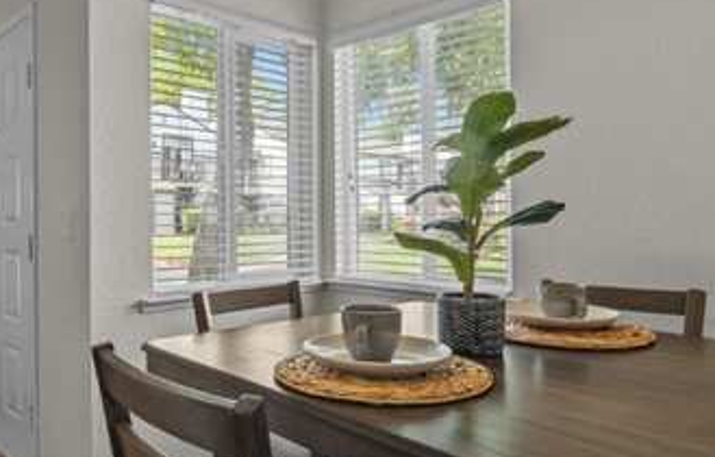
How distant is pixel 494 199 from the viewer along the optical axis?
249 cm

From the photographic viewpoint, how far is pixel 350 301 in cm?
296

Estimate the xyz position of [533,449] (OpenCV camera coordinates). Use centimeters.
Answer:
(22, 29, 84)

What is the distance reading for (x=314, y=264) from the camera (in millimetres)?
3032

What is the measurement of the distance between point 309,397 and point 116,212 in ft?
4.66

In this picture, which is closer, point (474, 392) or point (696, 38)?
point (474, 392)

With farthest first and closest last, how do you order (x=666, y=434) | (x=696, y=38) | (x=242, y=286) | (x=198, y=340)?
(x=242, y=286)
(x=696, y=38)
(x=198, y=340)
(x=666, y=434)

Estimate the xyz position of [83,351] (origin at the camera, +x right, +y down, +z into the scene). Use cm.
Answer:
(-102, 46, 208)

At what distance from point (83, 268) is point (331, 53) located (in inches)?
65.0

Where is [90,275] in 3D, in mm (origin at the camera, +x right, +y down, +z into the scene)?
(-971, 170, 2031)

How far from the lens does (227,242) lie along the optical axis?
261cm

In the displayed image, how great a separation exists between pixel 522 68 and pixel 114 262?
171 centimetres

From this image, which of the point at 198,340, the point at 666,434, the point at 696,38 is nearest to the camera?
the point at 666,434

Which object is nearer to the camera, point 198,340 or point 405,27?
point 198,340

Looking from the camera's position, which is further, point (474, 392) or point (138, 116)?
point (138, 116)

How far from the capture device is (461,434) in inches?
34.7

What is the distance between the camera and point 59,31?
218 centimetres

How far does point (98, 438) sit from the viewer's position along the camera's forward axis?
203 centimetres

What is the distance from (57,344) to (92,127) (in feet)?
2.89

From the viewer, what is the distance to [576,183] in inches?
89.2

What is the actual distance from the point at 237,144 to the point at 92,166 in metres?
0.76

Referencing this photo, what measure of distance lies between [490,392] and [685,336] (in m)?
0.81

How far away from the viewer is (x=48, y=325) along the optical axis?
2270 millimetres
